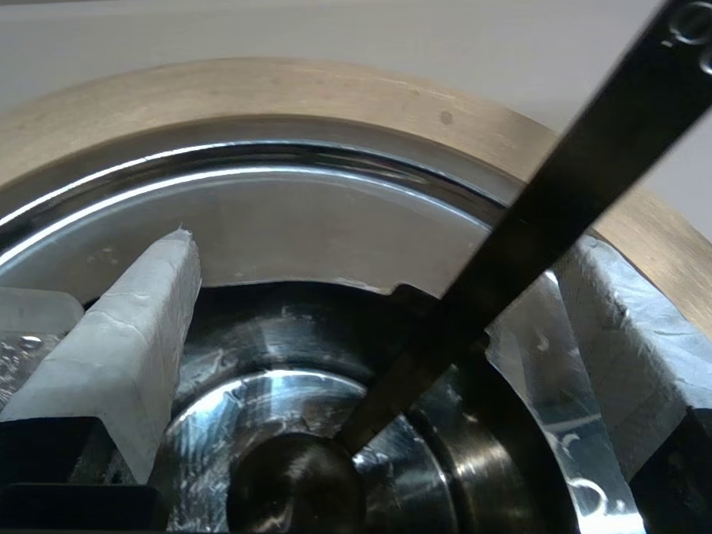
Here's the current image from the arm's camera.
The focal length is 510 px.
Q: I want to know how far the surface at [385, 233] is from the camera. Reply in plain English.
A: It's roughly 15.9 cm from the lens.
Q: How far does the surface at [176, 157] sit from the surface at [566, 87]? Reply in plain English.
A: Roughly 15.2 cm in a straight line.
Q: How far is the surface at [269, 126] away from the surface at [51, 92]? Reply in plain English.
A: It's about 7.6 cm.
